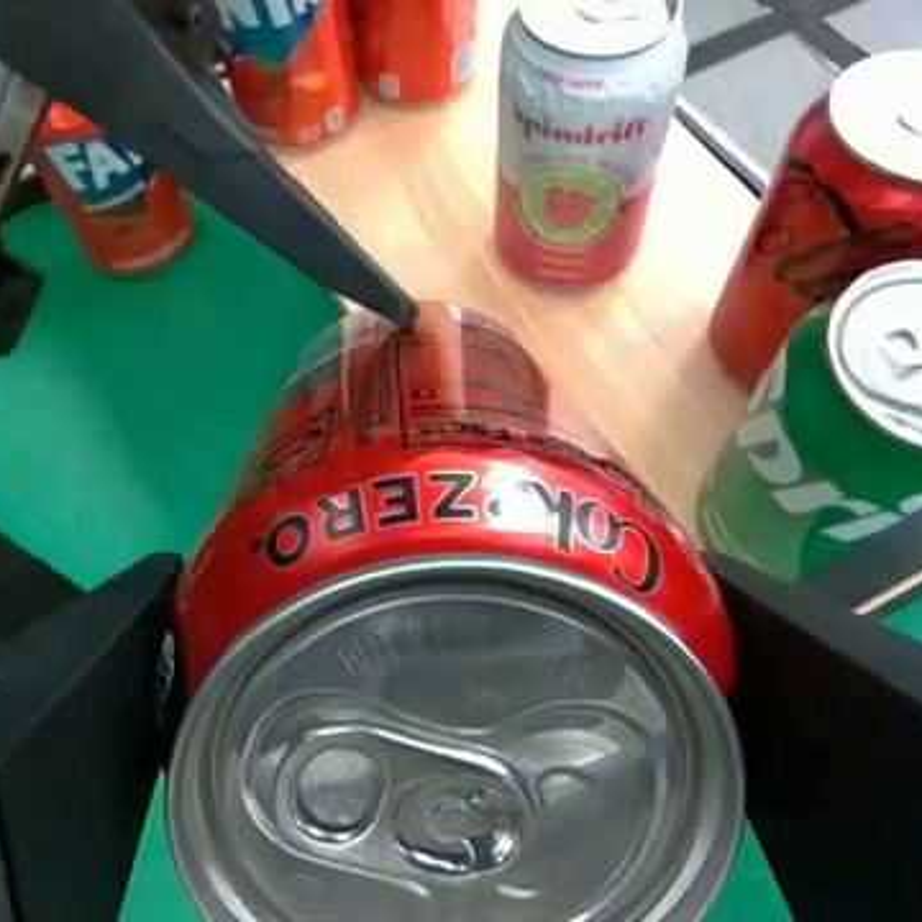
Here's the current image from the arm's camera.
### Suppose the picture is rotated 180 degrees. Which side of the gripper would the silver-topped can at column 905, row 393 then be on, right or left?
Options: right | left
left

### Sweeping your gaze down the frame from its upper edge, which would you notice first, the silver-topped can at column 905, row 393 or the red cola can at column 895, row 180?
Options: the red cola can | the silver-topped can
the red cola can

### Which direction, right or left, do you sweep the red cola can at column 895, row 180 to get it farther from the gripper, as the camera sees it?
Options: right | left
right

